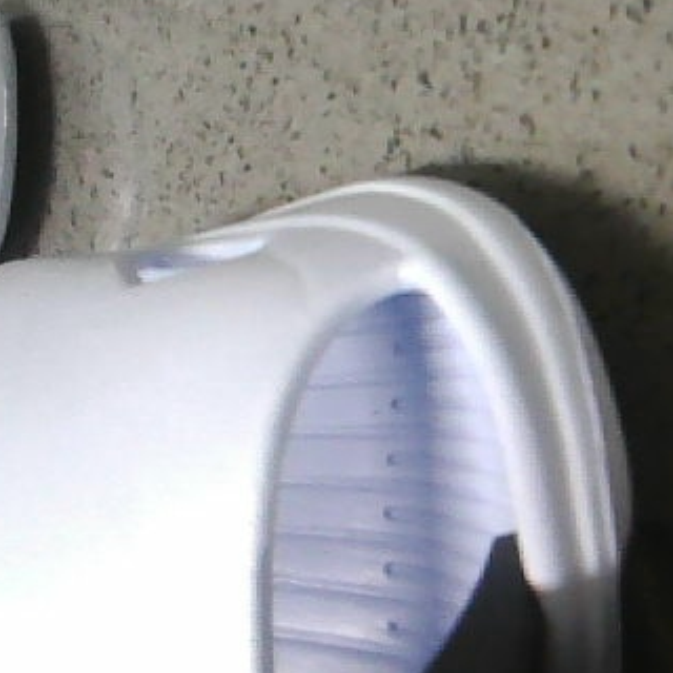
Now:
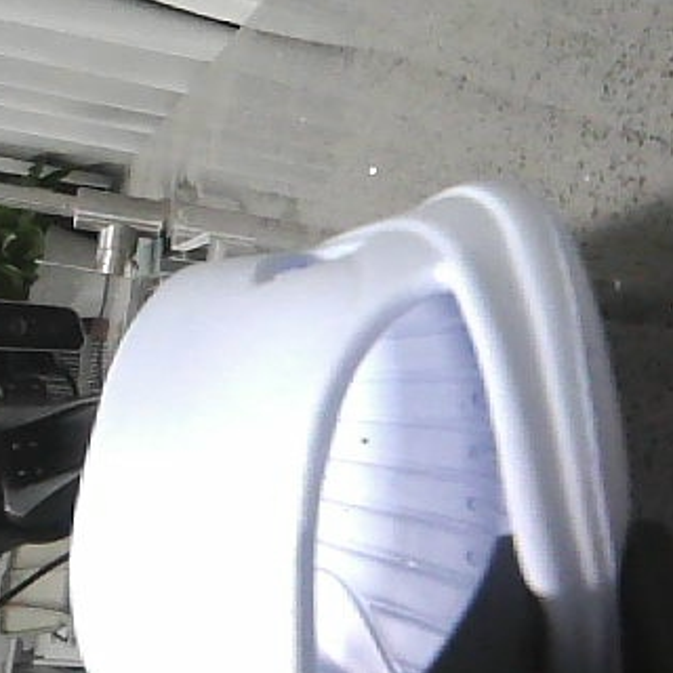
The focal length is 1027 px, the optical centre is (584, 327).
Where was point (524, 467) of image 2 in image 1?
moved
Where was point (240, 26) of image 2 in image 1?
out of view
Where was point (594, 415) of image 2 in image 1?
moved
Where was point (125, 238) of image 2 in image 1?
out of view
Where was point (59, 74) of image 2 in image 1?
out of view
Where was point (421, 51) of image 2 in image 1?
out of view
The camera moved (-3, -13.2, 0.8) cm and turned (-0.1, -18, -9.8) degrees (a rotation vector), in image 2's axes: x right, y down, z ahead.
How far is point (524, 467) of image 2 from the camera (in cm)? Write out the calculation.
In image 1: it moved, so can't triangulate
Depth ≈ 10.4 cm
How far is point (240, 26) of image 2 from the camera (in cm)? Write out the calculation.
In image 1: out of view, so can't triangulate
Depth ≈ 89.5 cm
